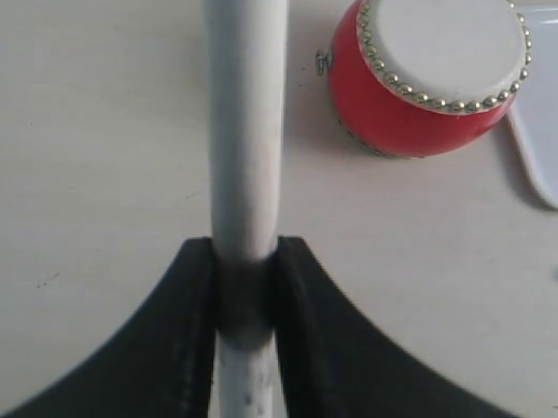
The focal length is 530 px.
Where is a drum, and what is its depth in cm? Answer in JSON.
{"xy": [426, 61], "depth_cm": 35.4}
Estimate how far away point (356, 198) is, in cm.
42.5
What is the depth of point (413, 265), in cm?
40.8
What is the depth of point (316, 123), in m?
0.45
